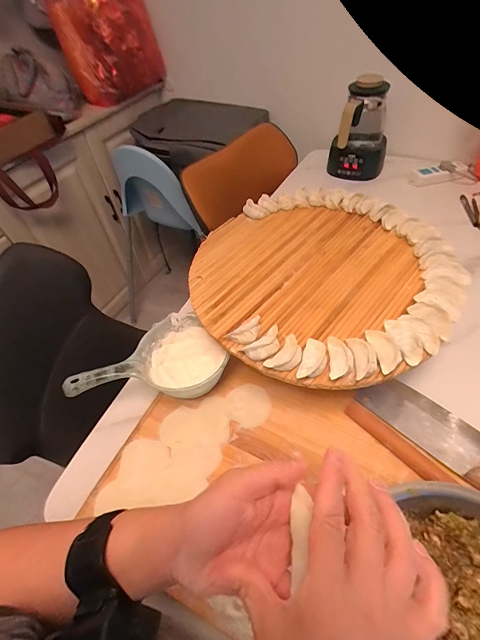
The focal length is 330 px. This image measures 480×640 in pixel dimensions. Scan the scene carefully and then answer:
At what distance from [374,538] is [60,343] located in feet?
2.523

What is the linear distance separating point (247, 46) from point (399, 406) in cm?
173.8

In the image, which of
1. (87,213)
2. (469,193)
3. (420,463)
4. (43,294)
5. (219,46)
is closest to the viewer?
(420,463)

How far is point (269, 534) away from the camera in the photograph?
0.785ft

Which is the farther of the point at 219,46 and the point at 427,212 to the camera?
the point at 219,46

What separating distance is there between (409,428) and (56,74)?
4.351 feet

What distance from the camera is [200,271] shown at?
24.41 inches

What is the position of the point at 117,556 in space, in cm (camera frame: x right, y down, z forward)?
(-8.8, 16.9, 23.3)

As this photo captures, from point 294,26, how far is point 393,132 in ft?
3.224

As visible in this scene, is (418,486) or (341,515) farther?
(418,486)

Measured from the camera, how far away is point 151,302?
181.1cm

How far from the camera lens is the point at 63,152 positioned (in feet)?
3.367

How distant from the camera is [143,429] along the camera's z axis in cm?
56.3

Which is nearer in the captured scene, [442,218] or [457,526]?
[457,526]

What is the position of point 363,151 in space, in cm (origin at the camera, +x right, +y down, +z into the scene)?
(36.0, -49.3, 95.4)

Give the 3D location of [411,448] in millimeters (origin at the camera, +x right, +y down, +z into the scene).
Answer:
(255, 191, 484)

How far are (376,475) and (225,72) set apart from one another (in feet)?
5.892

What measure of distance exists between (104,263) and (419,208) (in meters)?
1.174

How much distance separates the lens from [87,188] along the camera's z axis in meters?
1.176

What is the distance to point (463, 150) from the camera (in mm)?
969

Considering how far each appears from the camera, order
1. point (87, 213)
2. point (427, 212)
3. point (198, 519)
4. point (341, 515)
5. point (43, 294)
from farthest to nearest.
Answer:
point (87, 213)
point (427, 212)
point (43, 294)
point (198, 519)
point (341, 515)

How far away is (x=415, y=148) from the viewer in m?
0.995

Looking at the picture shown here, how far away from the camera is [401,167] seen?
101.8 centimetres
